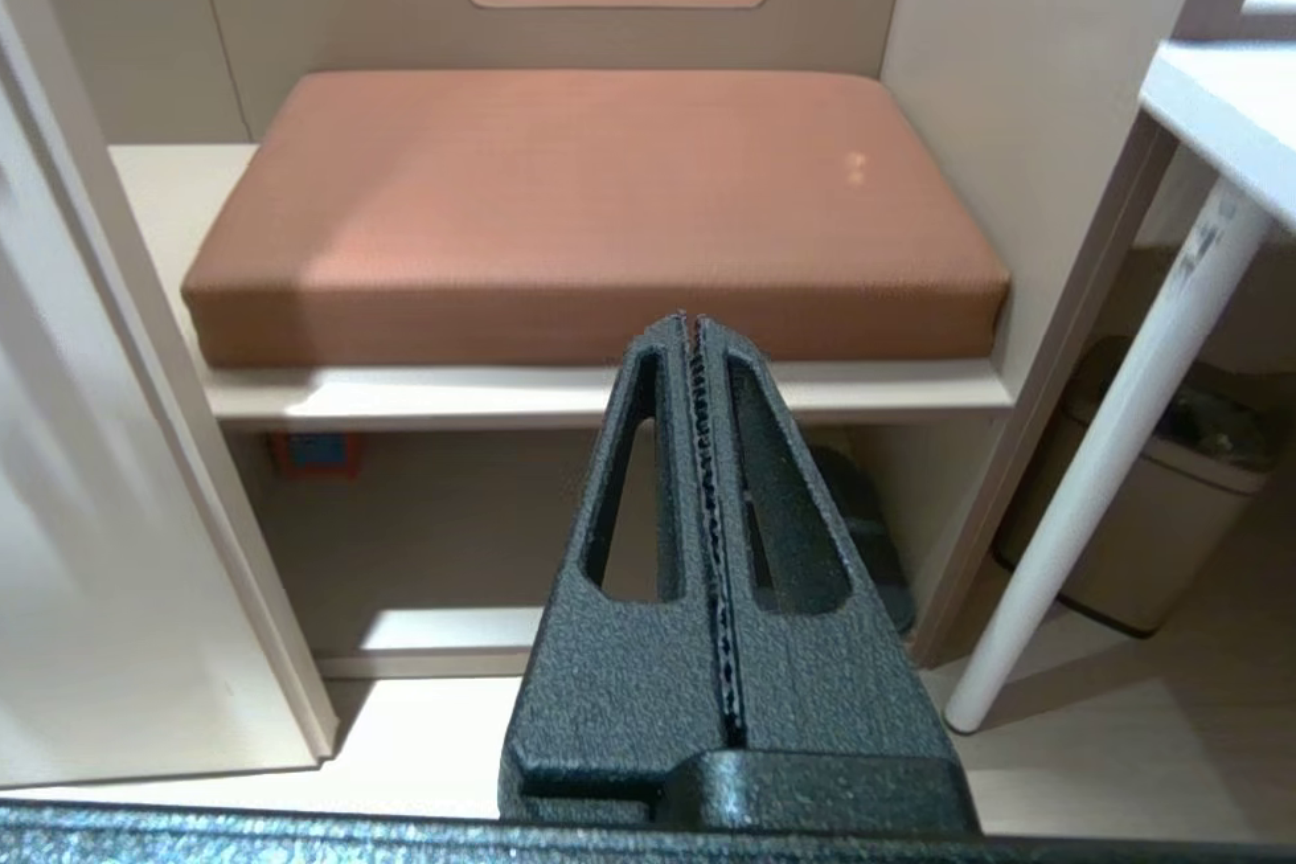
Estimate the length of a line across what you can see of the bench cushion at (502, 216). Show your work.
Actual size ≈ 66.9 cm
Endpoints: (218, 220), (966, 212)
Apparent size = √((966 − 218)² + (220 − 212)²) = 748 px
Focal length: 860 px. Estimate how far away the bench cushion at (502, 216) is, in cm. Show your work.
Distance from the camera = focal length × actual size / apparent size = 860 × 66.9 / 748 = 76.9 cm
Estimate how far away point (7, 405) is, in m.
0.562
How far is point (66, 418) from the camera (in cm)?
57.2
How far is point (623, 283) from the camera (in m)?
0.698
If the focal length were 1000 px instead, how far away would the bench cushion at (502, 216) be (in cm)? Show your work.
Distance from the camera = focal length × actual size / apparent size = 1000 × 66.9 / 748 = 89.4 cm
